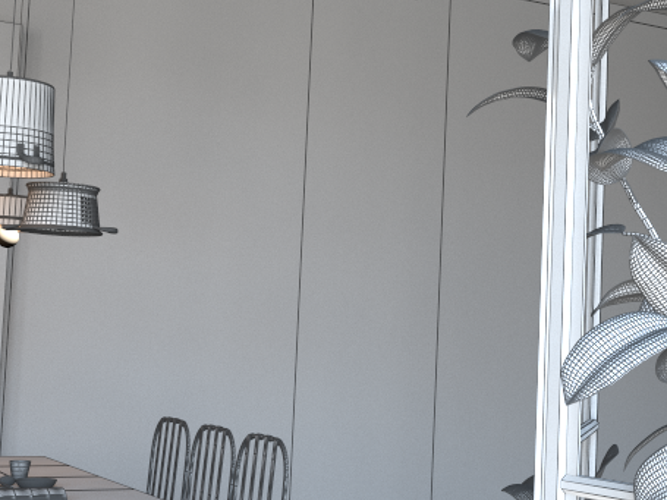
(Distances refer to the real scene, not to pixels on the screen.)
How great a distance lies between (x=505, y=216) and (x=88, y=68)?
2916mm

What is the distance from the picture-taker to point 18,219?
17.2ft

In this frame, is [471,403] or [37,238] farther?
[471,403]

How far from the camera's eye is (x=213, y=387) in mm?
7843

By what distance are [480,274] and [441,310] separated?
0.38m

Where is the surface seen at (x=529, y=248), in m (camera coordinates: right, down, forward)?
(1.35, -0.01, 8.84)

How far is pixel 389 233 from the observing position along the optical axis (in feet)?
27.5

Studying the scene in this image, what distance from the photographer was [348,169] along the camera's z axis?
8.30 meters

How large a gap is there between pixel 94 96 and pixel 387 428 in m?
2.74

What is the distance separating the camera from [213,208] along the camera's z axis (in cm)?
790

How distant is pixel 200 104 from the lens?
7901 mm

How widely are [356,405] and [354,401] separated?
3 centimetres

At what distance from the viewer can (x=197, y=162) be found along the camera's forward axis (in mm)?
7876

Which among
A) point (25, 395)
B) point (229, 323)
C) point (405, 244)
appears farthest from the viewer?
point (405, 244)

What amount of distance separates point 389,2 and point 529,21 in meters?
1.10

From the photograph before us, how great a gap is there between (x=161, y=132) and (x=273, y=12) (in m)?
1.06

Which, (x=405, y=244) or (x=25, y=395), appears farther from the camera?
(x=405, y=244)

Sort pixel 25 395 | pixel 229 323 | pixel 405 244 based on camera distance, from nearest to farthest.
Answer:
1. pixel 25 395
2. pixel 229 323
3. pixel 405 244

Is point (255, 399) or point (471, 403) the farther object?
point (471, 403)

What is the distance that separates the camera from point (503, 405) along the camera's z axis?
8.69 metres

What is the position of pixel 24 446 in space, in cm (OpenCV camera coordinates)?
(-169, 108, 737)

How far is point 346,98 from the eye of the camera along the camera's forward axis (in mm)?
8319

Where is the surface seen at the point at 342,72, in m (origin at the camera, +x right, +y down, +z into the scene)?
(0.06, -1.13, 8.31)
